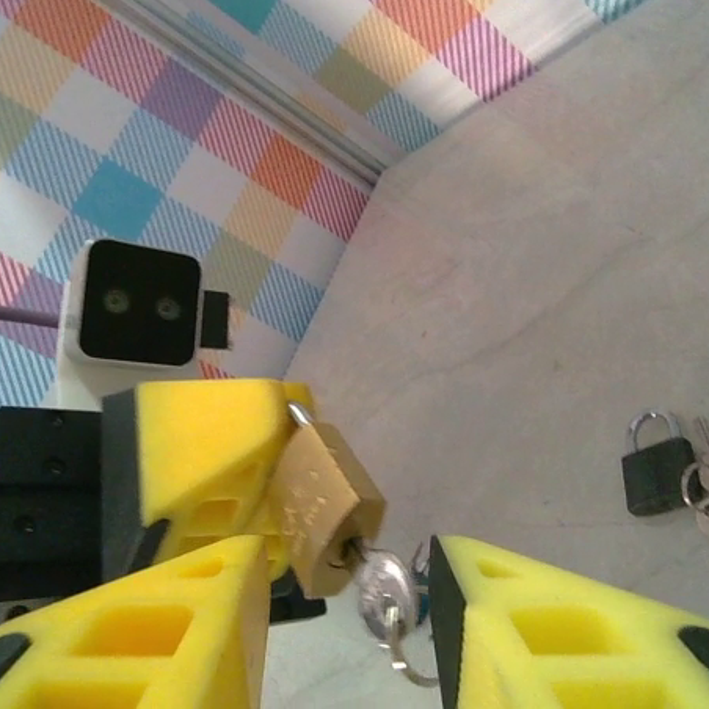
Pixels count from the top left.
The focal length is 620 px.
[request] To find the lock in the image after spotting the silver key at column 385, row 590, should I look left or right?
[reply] Right.
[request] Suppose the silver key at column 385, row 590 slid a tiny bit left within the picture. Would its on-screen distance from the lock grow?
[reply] Yes.
